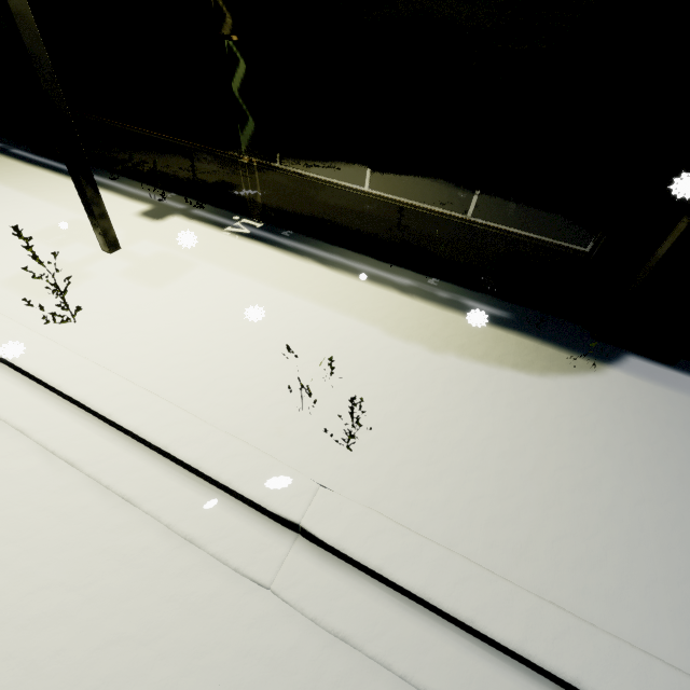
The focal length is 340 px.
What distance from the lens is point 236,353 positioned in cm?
372

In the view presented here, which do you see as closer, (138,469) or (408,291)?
(138,469)

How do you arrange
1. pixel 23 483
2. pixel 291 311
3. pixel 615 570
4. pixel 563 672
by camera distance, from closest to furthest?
pixel 563 672 < pixel 615 570 < pixel 23 483 < pixel 291 311

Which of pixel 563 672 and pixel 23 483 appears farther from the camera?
pixel 23 483

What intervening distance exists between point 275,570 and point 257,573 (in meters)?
0.13

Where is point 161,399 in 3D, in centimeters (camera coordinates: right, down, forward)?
(-169, 50, 317)

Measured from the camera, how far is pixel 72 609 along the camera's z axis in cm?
228

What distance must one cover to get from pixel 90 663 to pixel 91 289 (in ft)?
12.3

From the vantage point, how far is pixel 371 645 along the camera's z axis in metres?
2.24

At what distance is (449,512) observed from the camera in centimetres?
272

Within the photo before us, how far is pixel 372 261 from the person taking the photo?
5410 mm

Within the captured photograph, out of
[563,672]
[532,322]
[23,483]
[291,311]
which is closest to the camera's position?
[563,672]

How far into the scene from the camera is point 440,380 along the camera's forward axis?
3.73 m

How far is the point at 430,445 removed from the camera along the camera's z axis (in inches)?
123

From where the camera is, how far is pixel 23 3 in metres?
3.21

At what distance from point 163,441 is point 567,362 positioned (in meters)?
4.41

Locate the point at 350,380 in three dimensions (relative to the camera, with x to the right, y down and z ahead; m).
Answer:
(0.06, 0.37, 3.61)

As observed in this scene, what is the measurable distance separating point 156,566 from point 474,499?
2465 millimetres

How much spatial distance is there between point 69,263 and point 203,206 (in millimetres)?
2288

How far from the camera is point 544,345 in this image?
4.33 m

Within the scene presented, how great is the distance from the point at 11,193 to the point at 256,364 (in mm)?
5942

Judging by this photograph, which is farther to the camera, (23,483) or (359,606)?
(23,483)

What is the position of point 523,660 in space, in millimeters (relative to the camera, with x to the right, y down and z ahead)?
(1137, 2010, 2199)
